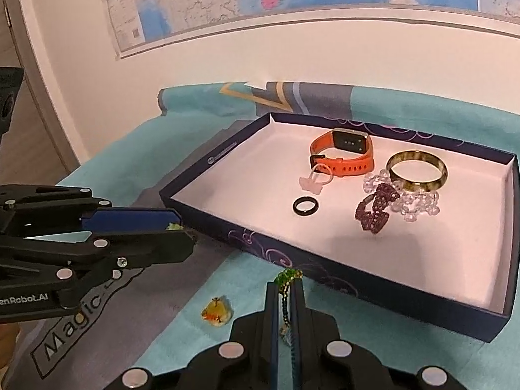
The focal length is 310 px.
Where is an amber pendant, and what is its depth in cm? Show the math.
Position in the image: (217, 312)
Edges: (205, 321), (230, 303)
Span in the image = sqrt((230 - 205)**2 + (321 - 303)**2) = 31 px
True span ~ 2.1 cm
Depth = focal length * true span / span in the image = 310 * 2.1 / 31 = 21.0 cm
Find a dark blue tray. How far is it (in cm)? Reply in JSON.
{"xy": [510, 230], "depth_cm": 19.2}
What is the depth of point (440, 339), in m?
0.157
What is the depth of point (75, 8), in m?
0.624
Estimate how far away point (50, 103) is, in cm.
104.8
